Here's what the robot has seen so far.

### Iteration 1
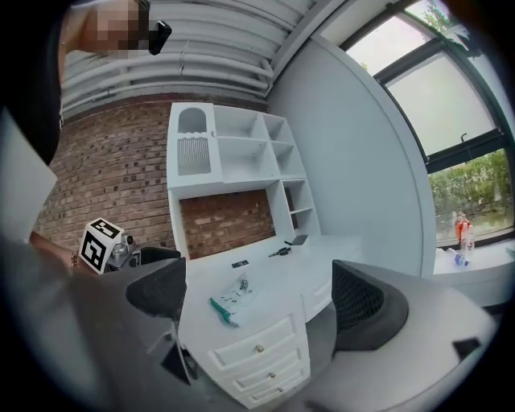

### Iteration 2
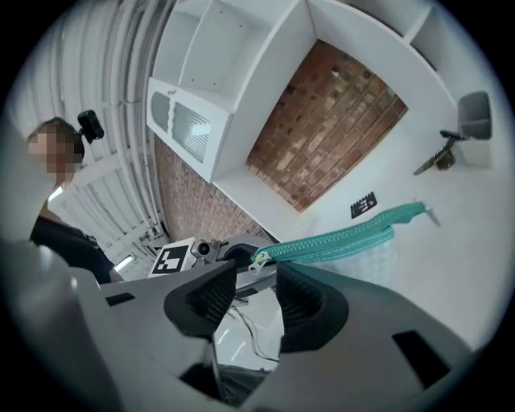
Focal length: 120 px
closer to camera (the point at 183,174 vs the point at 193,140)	the point at 193,140
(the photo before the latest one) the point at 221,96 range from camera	119.5 centimeters
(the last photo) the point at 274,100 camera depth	40.4 centimeters
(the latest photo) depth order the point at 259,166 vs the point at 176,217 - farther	the point at 176,217
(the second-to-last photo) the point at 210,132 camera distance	68.9 centimeters
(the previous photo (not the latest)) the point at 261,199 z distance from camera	113.6 centimeters
